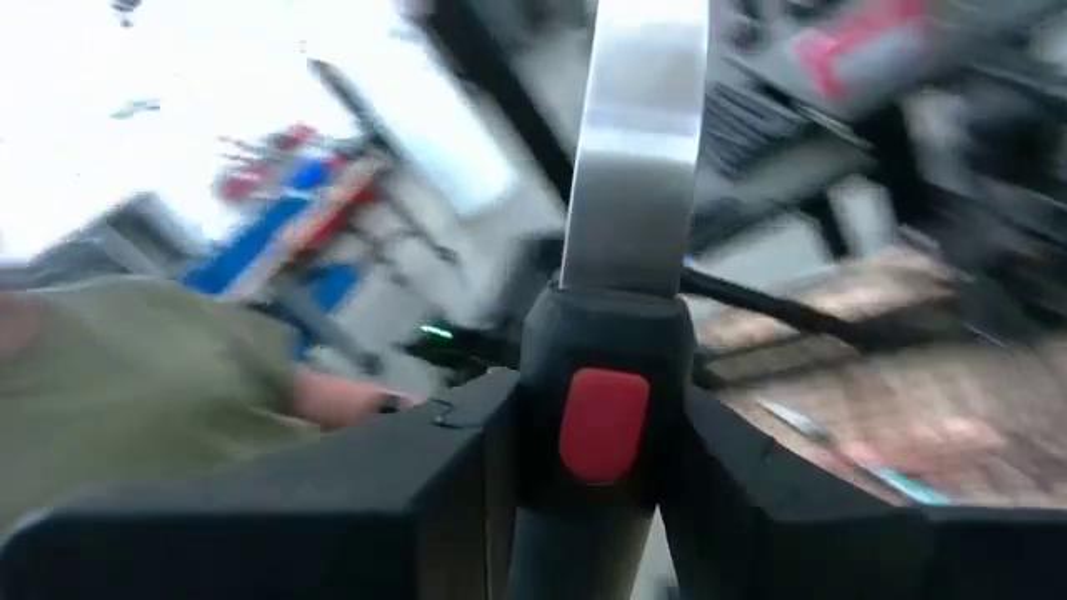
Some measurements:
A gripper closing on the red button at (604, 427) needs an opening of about 0.5 inches.
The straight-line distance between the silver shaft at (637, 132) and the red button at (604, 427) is 1.9 inches.
